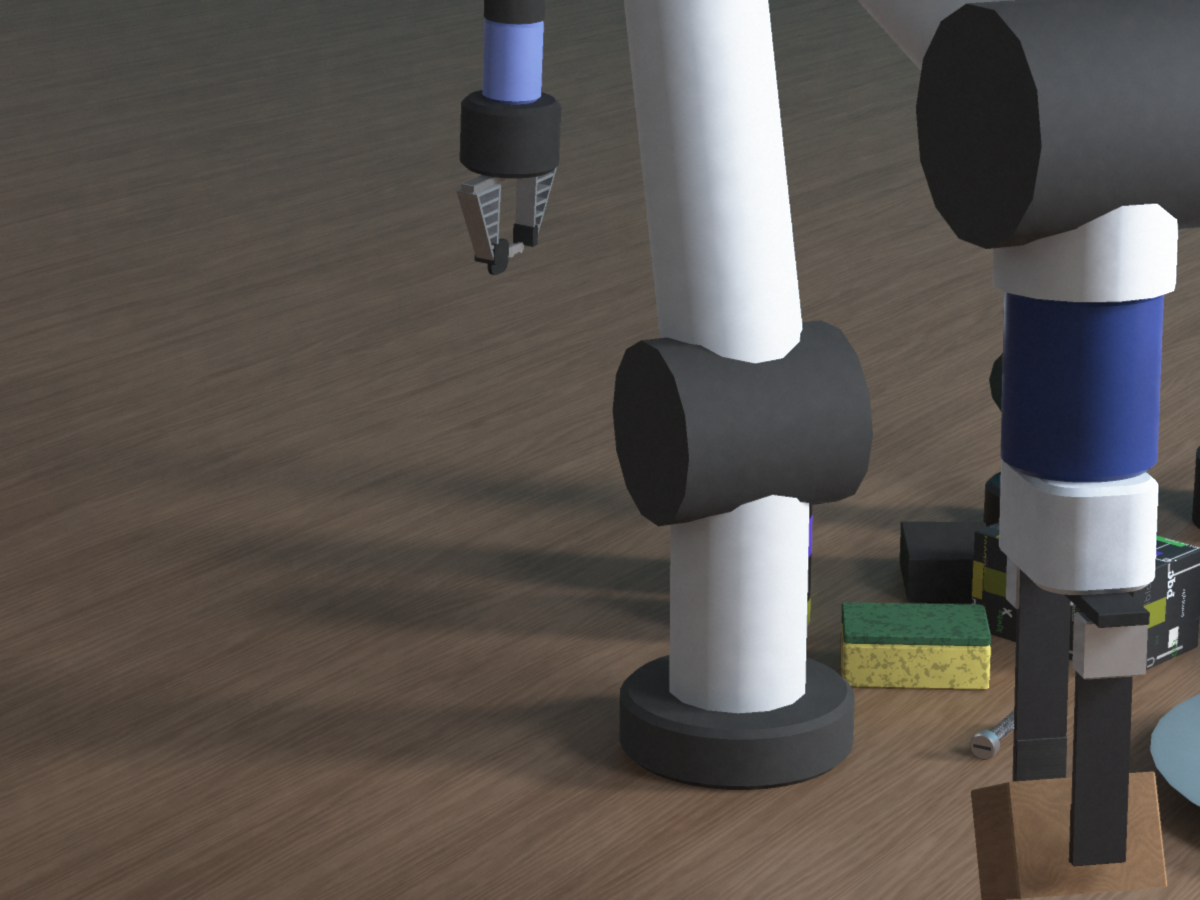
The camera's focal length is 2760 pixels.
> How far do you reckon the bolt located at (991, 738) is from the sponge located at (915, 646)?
Roughly 0.11 m.
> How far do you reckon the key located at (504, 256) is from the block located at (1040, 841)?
Roughly 0.95 m.
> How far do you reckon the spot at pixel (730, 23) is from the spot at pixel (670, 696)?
Roughly 0.37 m.
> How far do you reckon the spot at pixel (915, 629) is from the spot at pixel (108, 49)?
Roughly 2.58 m.
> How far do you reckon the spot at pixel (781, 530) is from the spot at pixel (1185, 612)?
Roughly 0.33 m.
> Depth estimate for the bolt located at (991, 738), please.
Depth: 1.51 m.
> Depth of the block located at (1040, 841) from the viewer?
The depth is 1.19 m.
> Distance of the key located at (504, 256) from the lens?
2.04 m.
